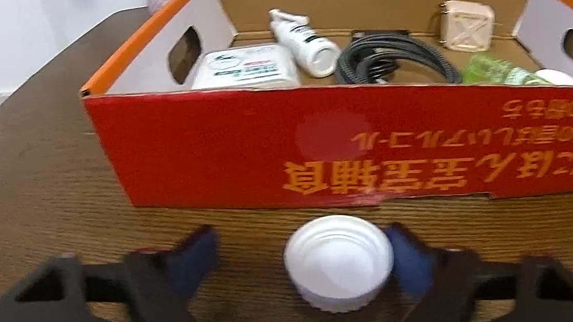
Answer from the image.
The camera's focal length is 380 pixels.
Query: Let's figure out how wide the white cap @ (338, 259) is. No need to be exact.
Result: 40 millimeters
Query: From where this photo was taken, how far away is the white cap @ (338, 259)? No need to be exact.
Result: 139 millimeters
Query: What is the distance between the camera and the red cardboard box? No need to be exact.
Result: 153 millimeters
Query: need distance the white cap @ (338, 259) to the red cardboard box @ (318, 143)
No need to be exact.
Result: 46 millimeters
